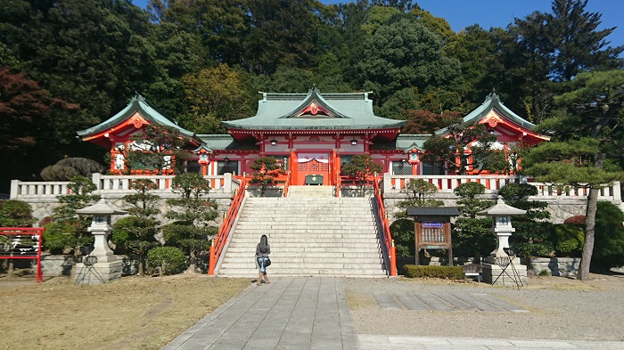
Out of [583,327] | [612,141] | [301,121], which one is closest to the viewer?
[583,327]

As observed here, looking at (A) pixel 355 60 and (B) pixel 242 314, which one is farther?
(A) pixel 355 60

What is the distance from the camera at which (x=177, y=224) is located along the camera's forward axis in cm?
1412

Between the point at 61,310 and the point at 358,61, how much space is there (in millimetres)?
43724

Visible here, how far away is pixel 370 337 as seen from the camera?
19.6ft

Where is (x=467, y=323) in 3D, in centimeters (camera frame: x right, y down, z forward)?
(259, 248, 696)

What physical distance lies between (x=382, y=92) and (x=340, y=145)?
22.0 m

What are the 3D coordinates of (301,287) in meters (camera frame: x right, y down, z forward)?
(-0.26, 2.85, 10.60)

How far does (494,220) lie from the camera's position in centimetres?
1319

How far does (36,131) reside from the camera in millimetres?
24250

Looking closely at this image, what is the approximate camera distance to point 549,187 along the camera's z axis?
1553 cm

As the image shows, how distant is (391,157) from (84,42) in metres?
20.8

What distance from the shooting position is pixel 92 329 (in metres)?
6.55

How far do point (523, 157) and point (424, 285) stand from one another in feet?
20.2

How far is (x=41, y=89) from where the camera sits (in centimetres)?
2302

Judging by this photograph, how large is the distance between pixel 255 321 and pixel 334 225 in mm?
9197

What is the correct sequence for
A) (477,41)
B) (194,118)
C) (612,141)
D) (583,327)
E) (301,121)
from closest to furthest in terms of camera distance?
(583,327)
(612,141)
(301,121)
(194,118)
(477,41)

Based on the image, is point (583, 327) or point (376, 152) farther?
point (376, 152)

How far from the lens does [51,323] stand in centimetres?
707

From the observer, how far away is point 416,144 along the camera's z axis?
2406cm

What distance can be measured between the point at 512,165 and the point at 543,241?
6700 mm

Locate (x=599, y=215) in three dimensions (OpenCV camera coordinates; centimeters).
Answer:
(1014, 145, 1473)

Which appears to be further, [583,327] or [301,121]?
[301,121]
